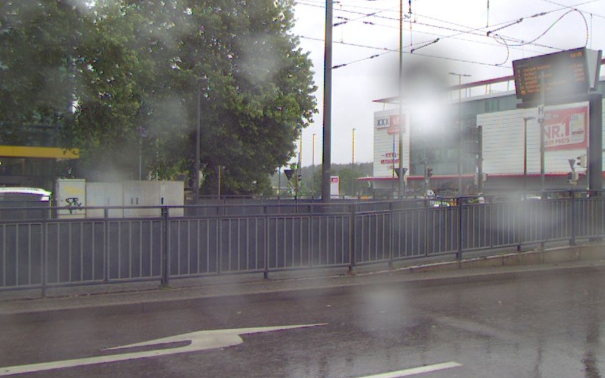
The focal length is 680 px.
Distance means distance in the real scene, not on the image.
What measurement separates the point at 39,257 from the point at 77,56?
101ft

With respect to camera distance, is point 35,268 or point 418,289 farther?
point 418,289

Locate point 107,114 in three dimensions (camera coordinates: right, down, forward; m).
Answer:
(-10.21, -3.73, 35.18)

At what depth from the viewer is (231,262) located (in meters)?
8.66

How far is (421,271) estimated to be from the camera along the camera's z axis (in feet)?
32.5

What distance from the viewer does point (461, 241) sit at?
1101cm

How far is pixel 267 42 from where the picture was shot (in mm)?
45197

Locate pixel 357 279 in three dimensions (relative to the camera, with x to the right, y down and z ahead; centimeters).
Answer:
(73, 115, 911)

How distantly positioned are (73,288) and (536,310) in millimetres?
7998

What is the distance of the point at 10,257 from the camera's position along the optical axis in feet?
23.7

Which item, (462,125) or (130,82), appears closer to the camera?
(130,82)

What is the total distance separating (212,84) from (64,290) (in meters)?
31.9

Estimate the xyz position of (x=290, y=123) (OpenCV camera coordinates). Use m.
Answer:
(-0.80, -4.07, 44.17)

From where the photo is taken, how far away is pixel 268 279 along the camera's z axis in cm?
876

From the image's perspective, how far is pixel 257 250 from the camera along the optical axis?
8.94m

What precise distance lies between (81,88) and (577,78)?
28990mm

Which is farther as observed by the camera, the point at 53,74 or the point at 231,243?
the point at 53,74

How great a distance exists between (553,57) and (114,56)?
2414 centimetres

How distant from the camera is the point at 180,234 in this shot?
8.32 meters

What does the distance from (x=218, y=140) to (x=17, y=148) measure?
19243 millimetres

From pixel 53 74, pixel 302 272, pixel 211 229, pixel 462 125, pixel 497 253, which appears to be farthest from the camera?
pixel 462 125

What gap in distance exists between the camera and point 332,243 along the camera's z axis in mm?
9546

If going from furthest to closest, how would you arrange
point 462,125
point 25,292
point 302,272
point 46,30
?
1. point 462,125
2. point 46,30
3. point 302,272
4. point 25,292
